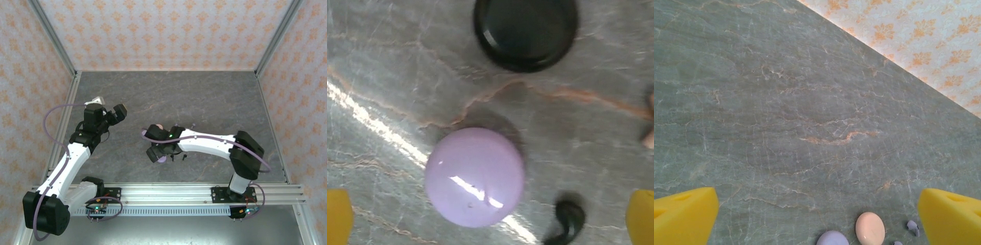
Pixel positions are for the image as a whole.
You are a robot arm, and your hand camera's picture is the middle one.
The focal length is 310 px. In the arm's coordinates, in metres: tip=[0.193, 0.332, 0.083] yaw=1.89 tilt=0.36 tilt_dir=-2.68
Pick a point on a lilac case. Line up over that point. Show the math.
Lilac case: at (474, 177)
Spot straight below the gripper: (495, 151)
Error right in the image: about -0.010 m
Error up in the image: about -0.011 m
Image right, in the arm's axes = (cos(yaw), sin(yaw)) = (cos(1.89), sin(1.89)) = (-0.314, 0.949)
Image up, in the arm's axes = (-sin(yaw), cos(yaw)) = (-0.949, -0.314)
Move = error right * image right + error up * image up = -0.010 * (-0.314, 0.949) + (-0.011) * (-0.949, -0.314) = (0.014, -0.006) m
New position = tip + move = (0.193, 0.332) + (0.014, -0.006) = (0.207, 0.326) m
Distance to move = sqrt(0.014^2 + (-0.006)^2) = 0.015 m
Lined up to begin with (within 0.02 m)? 0.015 < 0.02, so yes
